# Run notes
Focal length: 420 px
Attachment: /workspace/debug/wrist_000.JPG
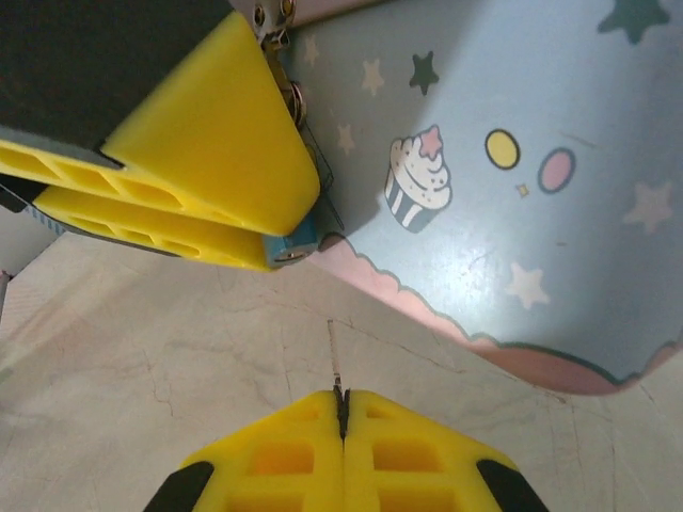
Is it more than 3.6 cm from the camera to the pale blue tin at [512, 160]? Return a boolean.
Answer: True
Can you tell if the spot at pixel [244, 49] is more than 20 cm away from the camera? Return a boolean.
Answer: False
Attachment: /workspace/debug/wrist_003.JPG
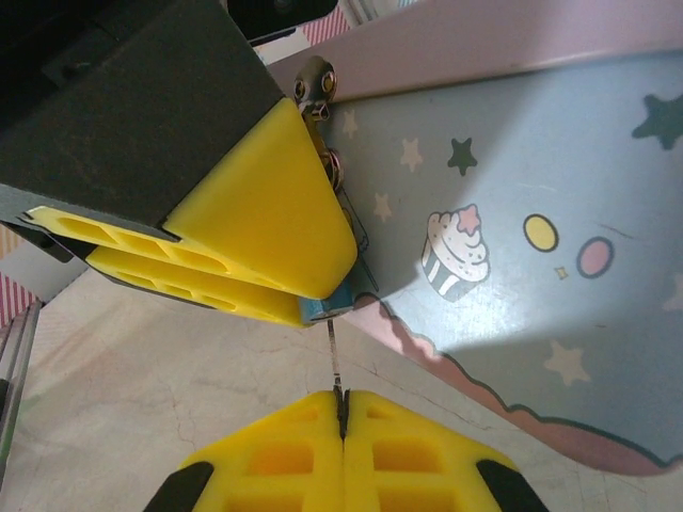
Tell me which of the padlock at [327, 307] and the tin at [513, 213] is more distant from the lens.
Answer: The padlock.
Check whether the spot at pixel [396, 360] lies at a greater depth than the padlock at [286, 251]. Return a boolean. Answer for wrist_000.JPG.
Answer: True
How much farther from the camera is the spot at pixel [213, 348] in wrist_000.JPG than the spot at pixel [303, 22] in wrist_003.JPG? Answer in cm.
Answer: 9.8 cm.
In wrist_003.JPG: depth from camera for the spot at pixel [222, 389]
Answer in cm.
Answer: 25.9 cm.
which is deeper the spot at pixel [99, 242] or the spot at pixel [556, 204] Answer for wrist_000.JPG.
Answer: The spot at pixel [99, 242].
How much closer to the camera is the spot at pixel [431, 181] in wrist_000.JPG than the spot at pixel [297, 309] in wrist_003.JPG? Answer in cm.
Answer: 3.6 cm.
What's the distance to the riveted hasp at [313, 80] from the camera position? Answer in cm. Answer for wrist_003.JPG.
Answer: 10.4 cm.
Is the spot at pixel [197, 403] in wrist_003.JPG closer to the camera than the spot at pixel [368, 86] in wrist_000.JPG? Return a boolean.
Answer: False
